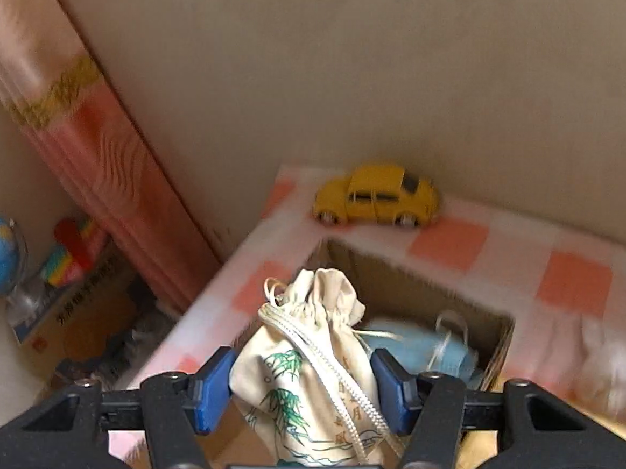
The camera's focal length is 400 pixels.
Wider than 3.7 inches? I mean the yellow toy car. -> no
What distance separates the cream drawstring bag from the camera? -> 5.0 inches
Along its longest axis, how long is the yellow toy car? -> 4.4 inches
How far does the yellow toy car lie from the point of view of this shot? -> 13.0 inches
